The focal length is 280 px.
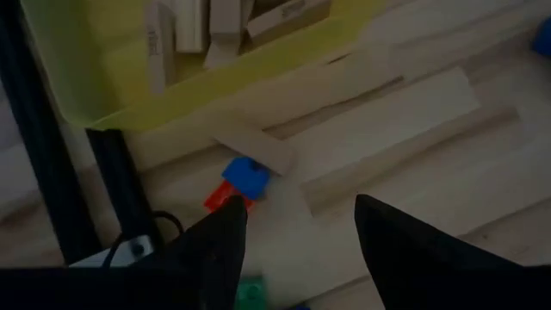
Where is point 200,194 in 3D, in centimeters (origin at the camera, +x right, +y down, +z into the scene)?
(-6.9, 3.3, 24.9)

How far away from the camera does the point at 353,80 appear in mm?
250

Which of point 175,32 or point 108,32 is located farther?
point 108,32

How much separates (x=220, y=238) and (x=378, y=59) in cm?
23.4

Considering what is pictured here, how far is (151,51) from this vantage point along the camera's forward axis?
0.226 metres

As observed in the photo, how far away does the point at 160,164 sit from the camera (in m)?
0.252

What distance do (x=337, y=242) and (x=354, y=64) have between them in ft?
0.522

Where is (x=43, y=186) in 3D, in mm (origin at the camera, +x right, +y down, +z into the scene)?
(-199, 24, 234)

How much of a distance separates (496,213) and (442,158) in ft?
0.211

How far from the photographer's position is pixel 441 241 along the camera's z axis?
0.067 metres

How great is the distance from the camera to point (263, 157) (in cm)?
23.5

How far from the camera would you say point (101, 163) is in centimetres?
23.6

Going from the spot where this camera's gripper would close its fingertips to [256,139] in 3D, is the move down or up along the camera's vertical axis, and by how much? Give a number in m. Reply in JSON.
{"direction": "up", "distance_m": 0.034}

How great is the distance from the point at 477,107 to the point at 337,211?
154 mm

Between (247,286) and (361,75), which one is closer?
(247,286)

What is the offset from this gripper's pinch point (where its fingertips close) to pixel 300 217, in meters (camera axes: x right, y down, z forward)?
(0.010, 0.033, 0.135)

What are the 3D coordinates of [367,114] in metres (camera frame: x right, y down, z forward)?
(0.080, -0.039, 0.248)

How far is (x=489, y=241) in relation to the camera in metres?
0.237

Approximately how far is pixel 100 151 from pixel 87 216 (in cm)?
5.8

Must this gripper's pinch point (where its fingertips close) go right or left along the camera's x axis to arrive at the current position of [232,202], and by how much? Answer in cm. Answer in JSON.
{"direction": "left", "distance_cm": 2.5}

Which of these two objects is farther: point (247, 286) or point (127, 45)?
point (127, 45)

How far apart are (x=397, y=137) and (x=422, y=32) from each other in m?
0.099

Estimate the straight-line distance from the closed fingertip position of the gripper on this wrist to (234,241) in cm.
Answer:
3.3

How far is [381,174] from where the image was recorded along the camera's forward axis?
0.244 m

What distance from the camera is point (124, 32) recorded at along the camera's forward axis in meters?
0.259
